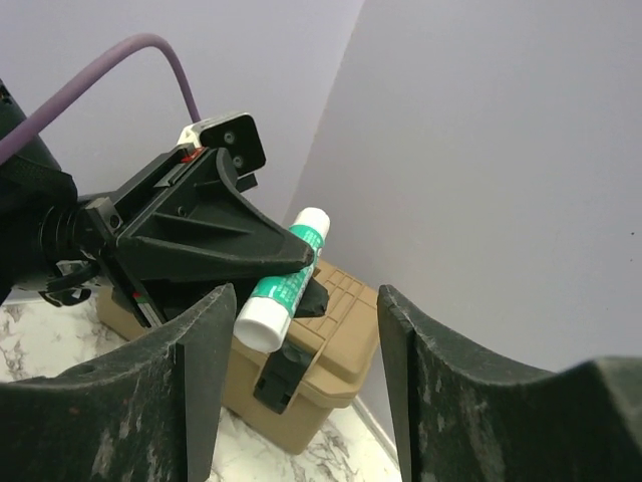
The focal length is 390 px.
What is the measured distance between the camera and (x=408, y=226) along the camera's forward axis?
26.72 inches

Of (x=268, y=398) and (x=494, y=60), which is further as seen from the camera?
(x=494, y=60)

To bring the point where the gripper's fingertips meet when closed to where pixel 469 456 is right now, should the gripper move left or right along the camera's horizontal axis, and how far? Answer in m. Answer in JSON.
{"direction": "right", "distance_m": 0.029}

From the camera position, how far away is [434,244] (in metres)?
0.642

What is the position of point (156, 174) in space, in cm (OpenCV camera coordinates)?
(-9.1, -3.8, 21.3)

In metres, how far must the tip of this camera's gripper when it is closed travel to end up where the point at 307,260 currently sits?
0.015

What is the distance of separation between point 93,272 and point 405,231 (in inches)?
21.49

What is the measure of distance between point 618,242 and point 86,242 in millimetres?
539

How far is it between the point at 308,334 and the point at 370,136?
0.407 meters

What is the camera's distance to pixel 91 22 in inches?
20.56

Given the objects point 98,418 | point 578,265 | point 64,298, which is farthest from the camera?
point 578,265

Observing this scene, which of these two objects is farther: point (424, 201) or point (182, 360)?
point (424, 201)

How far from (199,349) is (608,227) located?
1.730 feet

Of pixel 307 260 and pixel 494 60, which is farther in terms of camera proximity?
pixel 494 60

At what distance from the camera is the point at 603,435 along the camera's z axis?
3.4 cm

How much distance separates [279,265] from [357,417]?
64.1 centimetres

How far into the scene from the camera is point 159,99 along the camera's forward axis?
627 mm

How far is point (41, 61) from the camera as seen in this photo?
51.6 centimetres

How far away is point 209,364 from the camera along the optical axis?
109mm

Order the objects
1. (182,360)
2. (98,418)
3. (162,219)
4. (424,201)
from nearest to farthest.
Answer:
(98,418) → (182,360) → (162,219) → (424,201)

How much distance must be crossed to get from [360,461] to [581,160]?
55.1 centimetres

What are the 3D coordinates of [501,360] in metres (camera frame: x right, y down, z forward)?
(0.036, 0.024, 0.079)

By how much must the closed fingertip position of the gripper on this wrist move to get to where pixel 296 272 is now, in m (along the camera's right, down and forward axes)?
(-0.005, -0.008, 0.008)

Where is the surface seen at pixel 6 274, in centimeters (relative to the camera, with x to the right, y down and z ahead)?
(-18.6, 1.8, 22.7)

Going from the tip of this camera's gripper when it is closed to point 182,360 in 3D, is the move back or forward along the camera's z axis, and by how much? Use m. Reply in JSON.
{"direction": "back", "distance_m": 0.059}

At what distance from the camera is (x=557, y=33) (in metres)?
0.501

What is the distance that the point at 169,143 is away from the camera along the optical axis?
0.676 metres
